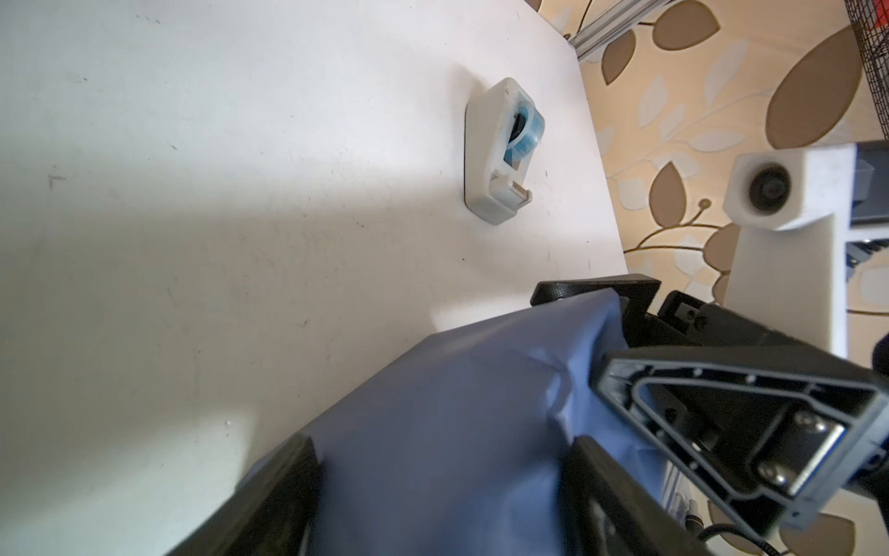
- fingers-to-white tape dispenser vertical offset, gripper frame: 2 in up
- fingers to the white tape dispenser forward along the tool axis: 9 in
